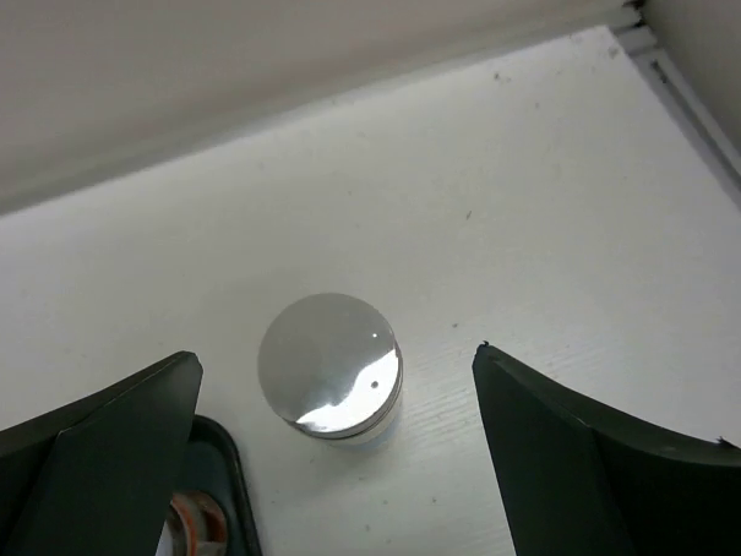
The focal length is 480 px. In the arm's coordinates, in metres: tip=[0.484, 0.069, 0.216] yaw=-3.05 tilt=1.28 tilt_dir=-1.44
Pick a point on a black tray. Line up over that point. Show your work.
Black tray: at (211, 470)
Where the gripper would land: (350, 386)
Gap right in the picture ~ -0.112 m
Gap up in the picture ~ -0.019 m
Picture right, in the arm's axes = (cos(yaw), sin(yaw)) = (cos(-3.05), sin(-3.05)) = (-0.996, -0.091)
Picture up, in the arm's axes = (-sin(yaw), cos(yaw)) = (0.091, -0.996)
Move = gap right * picture right + gap up * picture up = -0.112 * (-0.996, -0.091) + (-0.019) * (0.091, -0.996) = (0.110, 0.029) m
Goal = tip + move = (0.484, 0.069) + (0.110, 0.029) = (0.594, 0.098) m
Distance to move = sqrt(0.110**2 + 0.029**2) = 0.114 m
Lined up already (within 0.02 m)? 0.114 >= 0.02, so no
